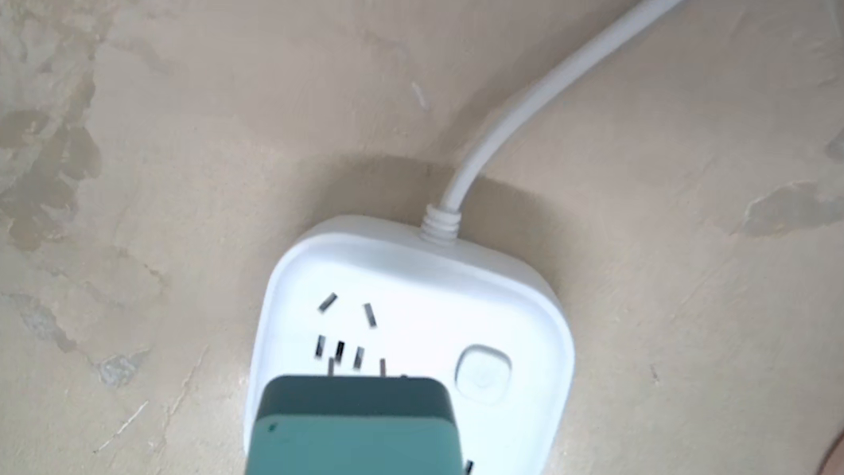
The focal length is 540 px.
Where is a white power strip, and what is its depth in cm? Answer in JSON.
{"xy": [378, 301], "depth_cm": 16.3}
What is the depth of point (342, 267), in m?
0.163
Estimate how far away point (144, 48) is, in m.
0.188
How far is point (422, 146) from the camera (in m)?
0.178
